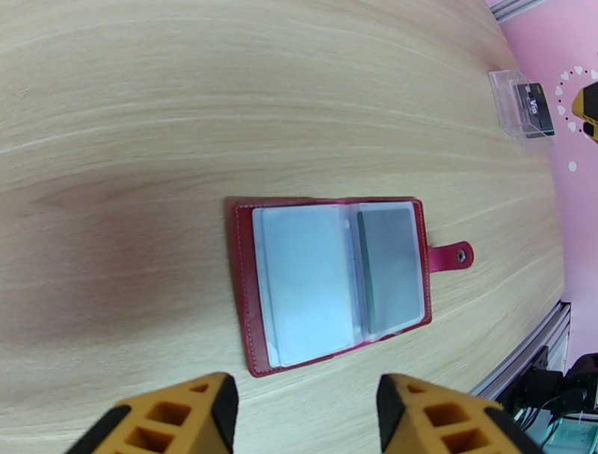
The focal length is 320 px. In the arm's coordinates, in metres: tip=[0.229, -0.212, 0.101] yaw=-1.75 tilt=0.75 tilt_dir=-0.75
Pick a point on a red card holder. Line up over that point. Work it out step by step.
Red card holder: at (455, 256)
Going straight down, the gripper lands at: (230, 335)
Offset right in the picture: about 0.164 m
Offset up in the picture: about 0.049 m
Picture right, in the arm's axes = (cos(yaw), sin(yaw)) = (cos(-1.75), sin(-1.75)) = (-0.178, -0.984)
Picture up, in the arm's axes = (-sin(yaw), cos(yaw)) = (0.984, -0.178)
Move = offset right * picture right + offset up * picture up = 0.164 * (-0.178, -0.984) + 0.049 * (0.984, -0.178) = (0.019, -0.170) m
Goal = tip + move = (0.229, -0.212) + (0.019, -0.170) = (0.248, -0.382) m
Distance to move = sqrt(0.019^2 + (-0.170)^2) = 0.171 m
Lined up before moving (within 0.02 m)? 0.171 >= 0.02, so no
